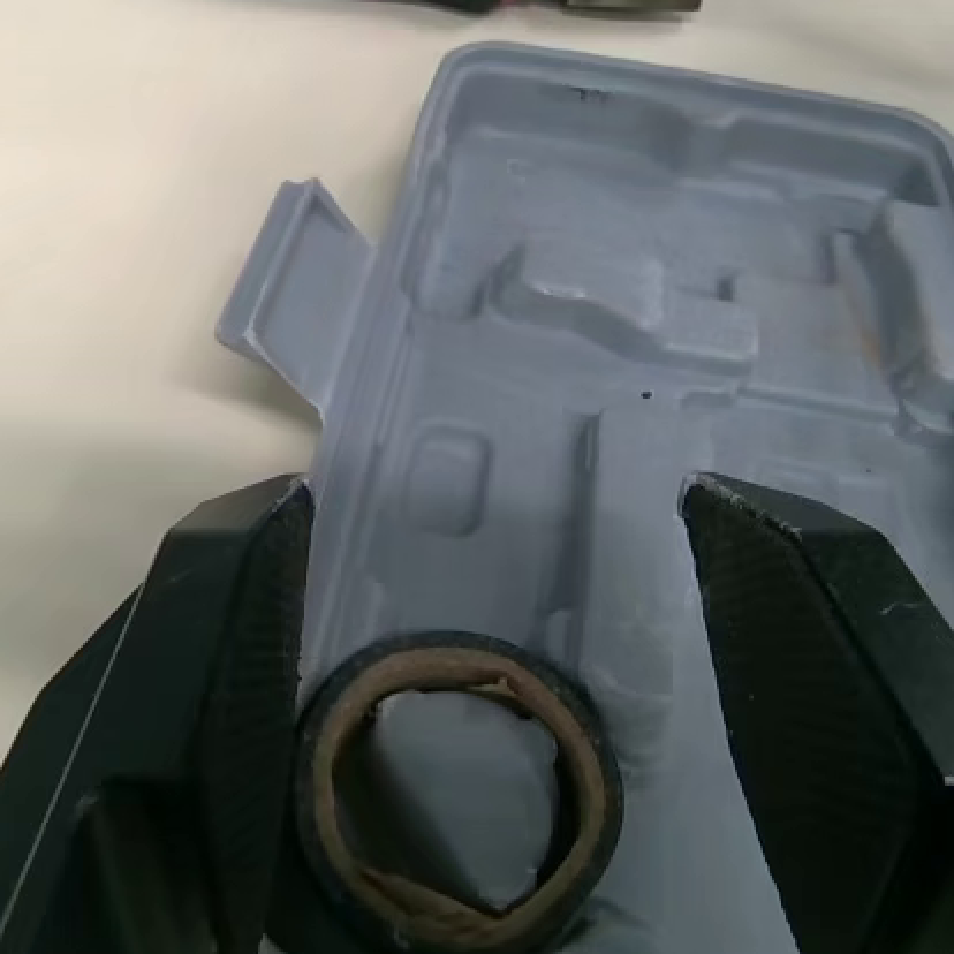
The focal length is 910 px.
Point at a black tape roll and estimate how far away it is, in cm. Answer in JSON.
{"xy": [448, 936], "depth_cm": 10.3}
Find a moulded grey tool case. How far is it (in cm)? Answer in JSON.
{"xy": [641, 279], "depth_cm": 17.1}
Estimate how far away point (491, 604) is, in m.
0.133
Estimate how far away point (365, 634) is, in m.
0.127
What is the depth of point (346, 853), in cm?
10.8
